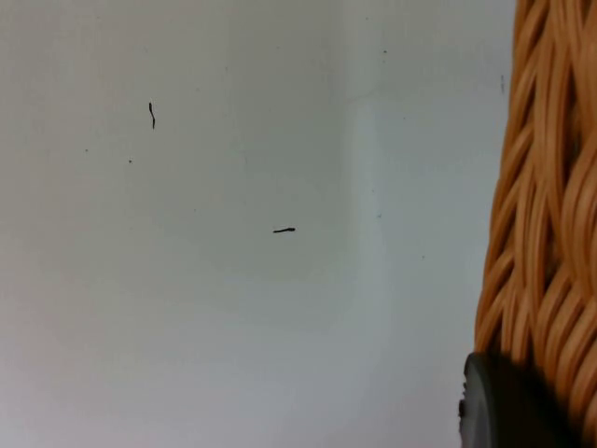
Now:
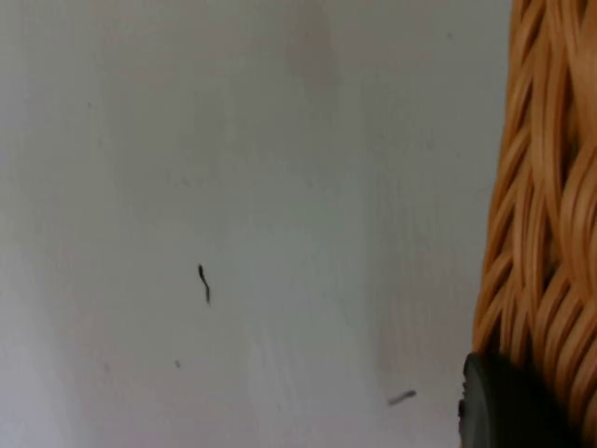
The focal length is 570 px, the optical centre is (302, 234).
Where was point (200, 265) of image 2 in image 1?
[150, 102]
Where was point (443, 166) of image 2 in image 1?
[318, 74]
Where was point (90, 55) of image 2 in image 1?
out of view
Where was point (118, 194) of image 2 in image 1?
[103, 47]
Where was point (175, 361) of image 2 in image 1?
[129, 158]
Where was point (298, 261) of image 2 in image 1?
[214, 114]
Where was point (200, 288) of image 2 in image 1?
[147, 119]
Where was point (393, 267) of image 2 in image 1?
[279, 134]
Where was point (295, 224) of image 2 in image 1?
[213, 90]
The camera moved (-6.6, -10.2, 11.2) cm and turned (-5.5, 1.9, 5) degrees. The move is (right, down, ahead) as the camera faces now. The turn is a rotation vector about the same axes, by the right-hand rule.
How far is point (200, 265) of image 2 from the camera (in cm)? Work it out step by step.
Same point in image 1: (150, 102)
Lens distortion: small
With the camera's turn undone = (150, 102) rotated by (5.5, -1.9, -5) degrees = (111, 57)
Parallax in y = 57 - 265 = -208 px
Pixels from centre = 57 - 234 = -177 px
Depth = (focal length × move down - pixels from centre × move ahead) / parallax = (570 × (-10.2) - (-177) × 11.2) / (-208) = (-5814 - (-1982.4)) / (-208) = -3831.6 / (-208) = 18.4 cm
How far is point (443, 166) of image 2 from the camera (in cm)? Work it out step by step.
Same point in image 1: (318, 74)
Lens distortion: small
With the camera's turn undone = (318, 74) rotated by (5.5, -1.9, -5) degrees = (282, 13)
Parallax in x = 282 - 443 = -161 px
Pixels from centre = 282 - 302 = -20 px
Depth = (focal length × move right - pixels from centre × move ahead) / parallax = (570 × (-6.6) - (-20) × 11.2) / (-161) = (-3762 - (-224)) / (-161) = -3538 / (-161) = 22.0 cm
